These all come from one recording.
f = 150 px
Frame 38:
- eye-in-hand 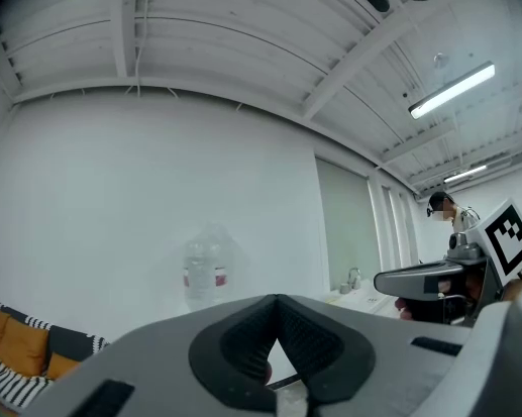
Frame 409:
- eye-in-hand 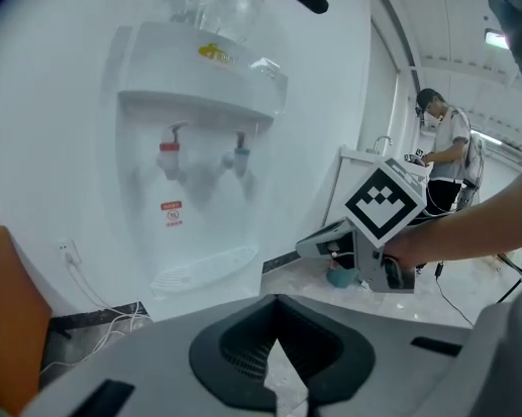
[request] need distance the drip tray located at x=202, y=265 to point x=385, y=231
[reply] 12.2in
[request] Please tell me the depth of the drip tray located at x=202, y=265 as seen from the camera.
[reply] 11.4in
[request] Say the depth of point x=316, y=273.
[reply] 36.7in
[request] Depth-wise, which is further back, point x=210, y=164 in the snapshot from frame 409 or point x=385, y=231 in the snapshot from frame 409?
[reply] point x=210, y=164 in the snapshot from frame 409
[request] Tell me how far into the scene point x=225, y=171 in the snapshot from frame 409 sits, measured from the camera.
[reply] 11.1in
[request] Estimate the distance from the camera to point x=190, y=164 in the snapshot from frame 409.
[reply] 9.4in
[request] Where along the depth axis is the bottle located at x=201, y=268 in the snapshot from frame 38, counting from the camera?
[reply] 28.8in
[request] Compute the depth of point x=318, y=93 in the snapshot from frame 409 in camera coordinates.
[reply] 24.8in
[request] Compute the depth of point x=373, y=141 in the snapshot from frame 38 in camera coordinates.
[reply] 80.7in
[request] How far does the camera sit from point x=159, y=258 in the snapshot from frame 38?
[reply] 34.3in
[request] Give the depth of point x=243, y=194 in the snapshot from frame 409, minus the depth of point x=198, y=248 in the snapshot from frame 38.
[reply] -17.9in
